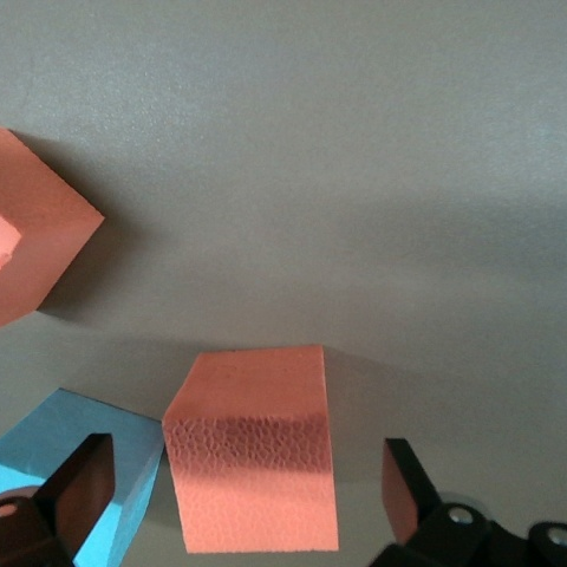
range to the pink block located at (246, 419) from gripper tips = 0.016 meters
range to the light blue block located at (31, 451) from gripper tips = 0.097 meters
